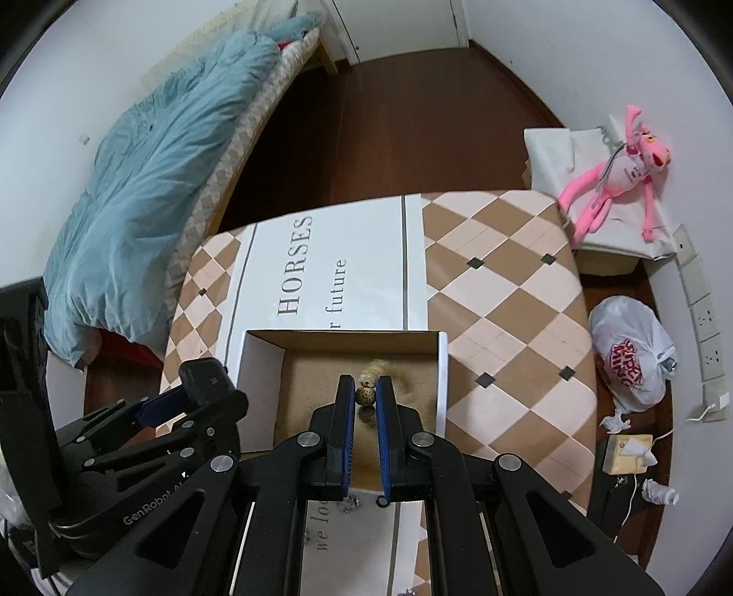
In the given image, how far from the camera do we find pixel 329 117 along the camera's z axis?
4.152 ft

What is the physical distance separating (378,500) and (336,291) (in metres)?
0.22

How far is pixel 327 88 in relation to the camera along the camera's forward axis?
4.785ft

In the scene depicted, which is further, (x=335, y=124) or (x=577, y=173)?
(x=335, y=124)

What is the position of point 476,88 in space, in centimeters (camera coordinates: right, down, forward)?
(59.0, -117.7, 105.7)

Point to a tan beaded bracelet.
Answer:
(367, 395)

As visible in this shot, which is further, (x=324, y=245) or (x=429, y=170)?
(x=429, y=170)

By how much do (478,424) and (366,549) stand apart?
166mm

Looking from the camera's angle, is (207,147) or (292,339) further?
(207,147)

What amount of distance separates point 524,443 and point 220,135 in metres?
0.82

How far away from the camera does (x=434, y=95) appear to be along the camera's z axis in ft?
3.64

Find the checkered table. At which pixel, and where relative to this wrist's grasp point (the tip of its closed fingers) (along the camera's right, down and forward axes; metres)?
[504, 284], offset (0.139, -0.063, 0.129)

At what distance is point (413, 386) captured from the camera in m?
0.25

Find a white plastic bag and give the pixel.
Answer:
[632, 353]

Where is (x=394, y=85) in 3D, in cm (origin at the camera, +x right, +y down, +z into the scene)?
(17.4, -130.4, 124.3)

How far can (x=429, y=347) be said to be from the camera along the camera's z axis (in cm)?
23.2

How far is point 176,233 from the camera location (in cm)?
45.2

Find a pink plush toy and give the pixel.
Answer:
(618, 179)

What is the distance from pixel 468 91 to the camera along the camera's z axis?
1.06m

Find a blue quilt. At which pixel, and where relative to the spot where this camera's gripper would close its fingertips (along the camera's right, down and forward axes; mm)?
[161, 184], offset (-401, -287, 277)

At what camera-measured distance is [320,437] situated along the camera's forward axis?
7.8cm

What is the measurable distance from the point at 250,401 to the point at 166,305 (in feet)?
1.11
